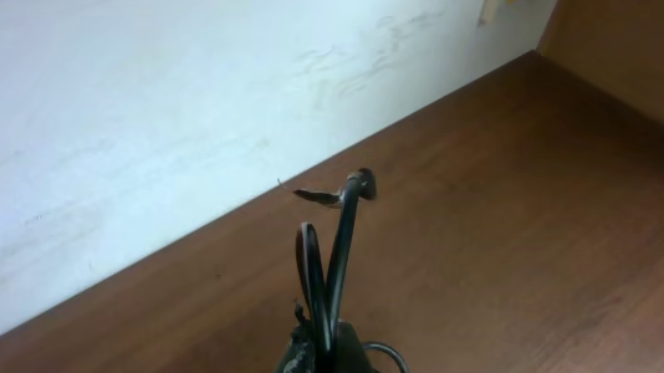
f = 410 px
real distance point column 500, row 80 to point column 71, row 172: 74 centimeters
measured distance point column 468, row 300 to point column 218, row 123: 38 centimeters
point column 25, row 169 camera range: 38 centimeters
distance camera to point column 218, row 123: 48 centimeters
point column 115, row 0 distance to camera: 34 centimeters
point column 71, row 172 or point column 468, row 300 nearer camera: Point column 71, row 172
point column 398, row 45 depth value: 59 centimeters
